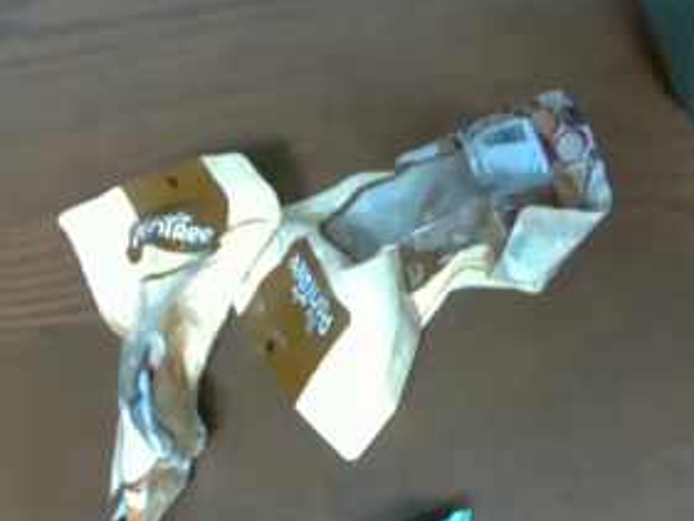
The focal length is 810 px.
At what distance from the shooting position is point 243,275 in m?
0.454

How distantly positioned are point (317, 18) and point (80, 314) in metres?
0.245

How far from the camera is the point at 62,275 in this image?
510mm

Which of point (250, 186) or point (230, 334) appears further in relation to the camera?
point (230, 334)

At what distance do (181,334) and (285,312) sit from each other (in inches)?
2.44

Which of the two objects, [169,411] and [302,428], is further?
[302,428]

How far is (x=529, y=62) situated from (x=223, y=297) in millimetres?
227

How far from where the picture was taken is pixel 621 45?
0.471 m

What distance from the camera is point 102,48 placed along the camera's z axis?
56.4 cm

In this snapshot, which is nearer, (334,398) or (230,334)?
(334,398)

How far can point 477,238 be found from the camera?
1.377ft

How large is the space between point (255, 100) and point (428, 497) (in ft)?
0.881

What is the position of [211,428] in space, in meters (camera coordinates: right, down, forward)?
(-0.078, 0.095, 0.453)

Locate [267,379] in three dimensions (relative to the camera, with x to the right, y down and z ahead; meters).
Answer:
(-0.045, 0.067, 0.454)

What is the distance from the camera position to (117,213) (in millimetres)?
478

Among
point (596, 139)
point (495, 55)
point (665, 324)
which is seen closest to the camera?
point (665, 324)

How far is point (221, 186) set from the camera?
44.8cm

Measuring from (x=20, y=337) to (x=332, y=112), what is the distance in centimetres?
24.3

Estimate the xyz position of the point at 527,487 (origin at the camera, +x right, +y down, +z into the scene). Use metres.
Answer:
(0.090, 0.114, 0.404)

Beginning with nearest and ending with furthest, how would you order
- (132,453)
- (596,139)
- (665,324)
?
(132,453) → (665,324) → (596,139)

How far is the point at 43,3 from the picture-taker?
0.592 m

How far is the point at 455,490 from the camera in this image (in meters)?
0.411

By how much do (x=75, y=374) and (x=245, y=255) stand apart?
0.137 meters
